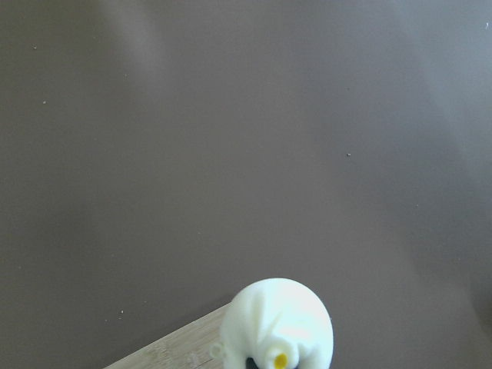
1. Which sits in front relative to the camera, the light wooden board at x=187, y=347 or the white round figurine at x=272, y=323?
the white round figurine
